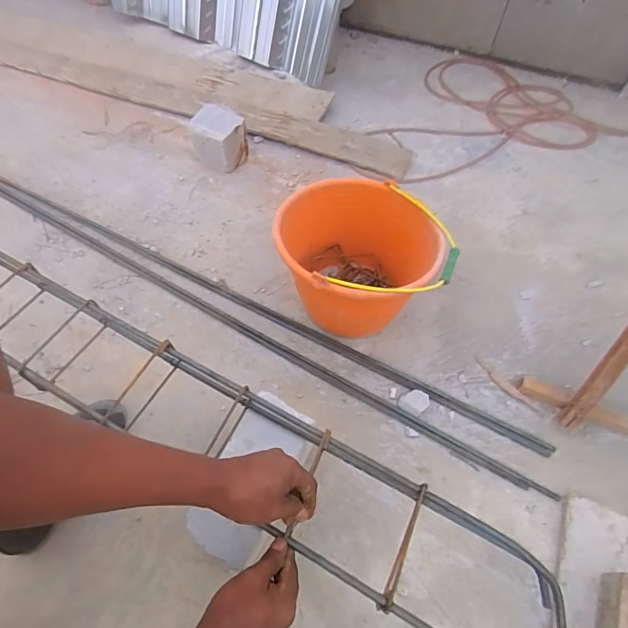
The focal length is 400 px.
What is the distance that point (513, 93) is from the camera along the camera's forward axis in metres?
1.411

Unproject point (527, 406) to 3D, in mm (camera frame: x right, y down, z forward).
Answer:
(419, 182, 790)

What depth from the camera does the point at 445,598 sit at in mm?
620

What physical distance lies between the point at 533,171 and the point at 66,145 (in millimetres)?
1514

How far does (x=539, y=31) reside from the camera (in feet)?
4.870

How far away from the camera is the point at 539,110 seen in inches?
53.74

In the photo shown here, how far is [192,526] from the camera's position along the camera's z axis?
0.683 meters

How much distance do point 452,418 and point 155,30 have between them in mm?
2289

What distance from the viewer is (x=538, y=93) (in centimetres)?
142.4

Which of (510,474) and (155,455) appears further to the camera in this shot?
(510,474)

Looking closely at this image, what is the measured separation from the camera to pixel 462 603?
61.6 centimetres

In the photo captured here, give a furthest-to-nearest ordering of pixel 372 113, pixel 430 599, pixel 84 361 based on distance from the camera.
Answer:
pixel 372 113 > pixel 84 361 > pixel 430 599

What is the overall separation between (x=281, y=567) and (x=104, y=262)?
870mm

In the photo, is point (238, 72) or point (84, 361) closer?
point (84, 361)

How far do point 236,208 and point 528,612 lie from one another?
106.5 centimetres

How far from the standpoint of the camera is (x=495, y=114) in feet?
4.486

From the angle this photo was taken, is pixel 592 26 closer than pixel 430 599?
No

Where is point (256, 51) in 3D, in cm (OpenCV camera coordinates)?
(-24.5, -111.7, 171.2)

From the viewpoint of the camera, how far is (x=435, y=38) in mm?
1593

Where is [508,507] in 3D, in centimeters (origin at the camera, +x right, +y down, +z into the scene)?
(33.3, 33.2, 68.9)

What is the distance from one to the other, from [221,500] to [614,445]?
0.736m

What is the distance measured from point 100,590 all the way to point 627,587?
77.5cm

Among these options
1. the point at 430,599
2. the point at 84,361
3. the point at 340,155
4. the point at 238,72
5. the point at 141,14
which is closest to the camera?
the point at 430,599
